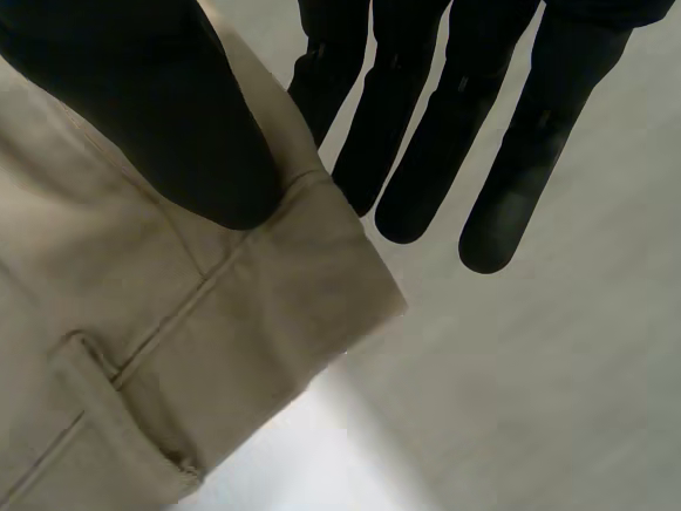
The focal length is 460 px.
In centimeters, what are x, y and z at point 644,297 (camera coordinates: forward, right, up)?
(49.6, 33.0, -4.5)

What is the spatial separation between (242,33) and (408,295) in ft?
1.568

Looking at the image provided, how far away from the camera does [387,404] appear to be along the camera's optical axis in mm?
602

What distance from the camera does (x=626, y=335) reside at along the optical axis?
50.1cm

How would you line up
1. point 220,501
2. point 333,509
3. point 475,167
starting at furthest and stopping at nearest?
point 475,167 > point 333,509 > point 220,501

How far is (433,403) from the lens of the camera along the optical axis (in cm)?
57.9

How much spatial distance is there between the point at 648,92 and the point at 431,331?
36.4 centimetres

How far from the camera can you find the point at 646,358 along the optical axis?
1.617ft

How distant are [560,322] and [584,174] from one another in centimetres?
17.3

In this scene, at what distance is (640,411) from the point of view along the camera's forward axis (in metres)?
0.493

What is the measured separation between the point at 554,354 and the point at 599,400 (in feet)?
0.216

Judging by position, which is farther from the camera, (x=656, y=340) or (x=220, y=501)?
(x=656, y=340)

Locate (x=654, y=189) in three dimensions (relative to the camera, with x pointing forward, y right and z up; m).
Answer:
(0.496, 0.342, 0.072)

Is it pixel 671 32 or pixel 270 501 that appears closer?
pixel 270 501

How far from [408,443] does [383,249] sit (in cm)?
25.3

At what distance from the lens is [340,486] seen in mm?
485

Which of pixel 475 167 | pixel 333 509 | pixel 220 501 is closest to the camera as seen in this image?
pixel 220 501

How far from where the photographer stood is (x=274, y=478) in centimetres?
41.9

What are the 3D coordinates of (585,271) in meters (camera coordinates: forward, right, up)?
(0.519, 0.278, -0.018)

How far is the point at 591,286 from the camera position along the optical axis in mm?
516

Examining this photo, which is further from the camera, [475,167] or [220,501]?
[475,167]

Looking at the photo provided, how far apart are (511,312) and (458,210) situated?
0.457 ft

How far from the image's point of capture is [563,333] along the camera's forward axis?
52.5 centimetres
